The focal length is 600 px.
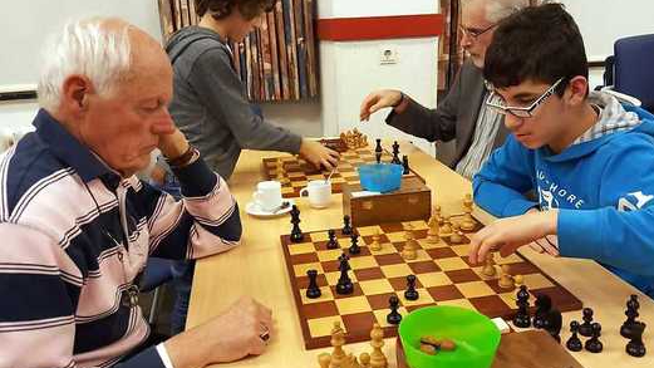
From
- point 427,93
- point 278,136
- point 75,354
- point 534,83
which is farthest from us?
point 427,93

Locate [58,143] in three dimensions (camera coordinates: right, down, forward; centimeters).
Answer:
(-54, -8, 120)

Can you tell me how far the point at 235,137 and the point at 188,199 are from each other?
2.39 ft

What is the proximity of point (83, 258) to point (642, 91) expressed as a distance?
3.71 meters

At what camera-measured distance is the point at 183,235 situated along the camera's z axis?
1.66m

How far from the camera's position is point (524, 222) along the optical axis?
131 cm

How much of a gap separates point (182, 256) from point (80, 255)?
516mm

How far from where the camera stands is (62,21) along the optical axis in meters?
1.26

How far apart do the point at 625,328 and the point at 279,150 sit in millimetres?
1493

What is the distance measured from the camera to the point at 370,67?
354 cm

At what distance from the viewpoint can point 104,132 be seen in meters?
1.23

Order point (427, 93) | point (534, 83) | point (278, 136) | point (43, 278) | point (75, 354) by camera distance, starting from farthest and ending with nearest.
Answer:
1. point (427, 93)
2. point (278, 136)
3. point (534, 83)
4. point (75, 354)
5. point (43, 278)

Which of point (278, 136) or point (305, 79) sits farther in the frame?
point (305, 79)

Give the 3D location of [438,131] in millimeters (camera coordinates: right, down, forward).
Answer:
(529, -249, 2812)

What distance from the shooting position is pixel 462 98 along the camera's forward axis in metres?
2.71

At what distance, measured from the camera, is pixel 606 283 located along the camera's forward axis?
1.40 m

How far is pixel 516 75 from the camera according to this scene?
149 cm

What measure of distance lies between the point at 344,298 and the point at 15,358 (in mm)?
655

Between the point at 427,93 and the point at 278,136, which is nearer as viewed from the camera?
the point at 278,136

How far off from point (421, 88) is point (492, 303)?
2.49 meters

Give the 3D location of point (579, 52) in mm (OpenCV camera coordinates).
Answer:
(639, -333, 1500)

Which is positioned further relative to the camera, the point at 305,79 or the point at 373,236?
the point at 305,79

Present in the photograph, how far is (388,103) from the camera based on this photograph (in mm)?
2623
